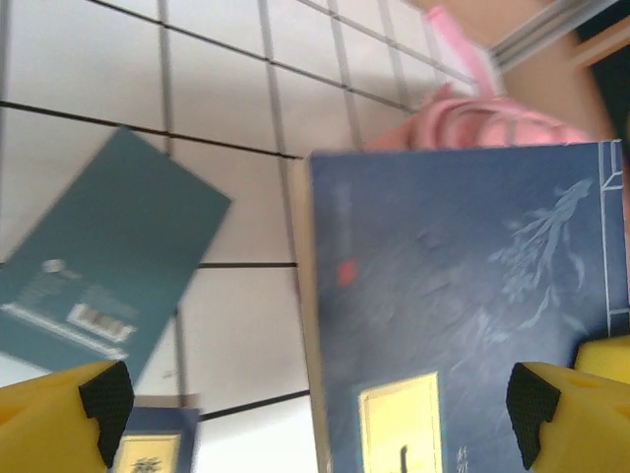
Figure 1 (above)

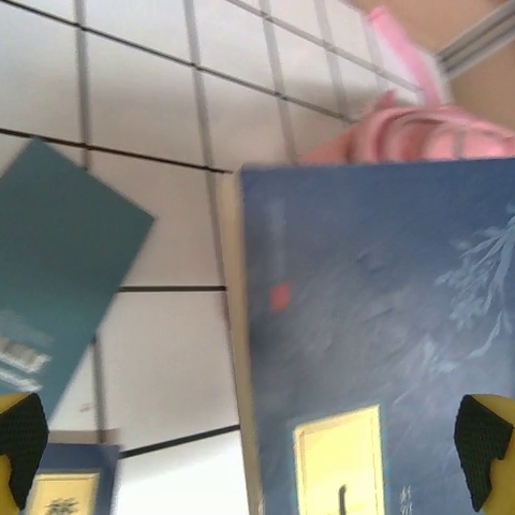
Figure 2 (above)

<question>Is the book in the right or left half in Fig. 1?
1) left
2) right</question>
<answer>1</answer>
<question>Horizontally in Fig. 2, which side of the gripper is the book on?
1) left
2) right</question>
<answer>1</answer>
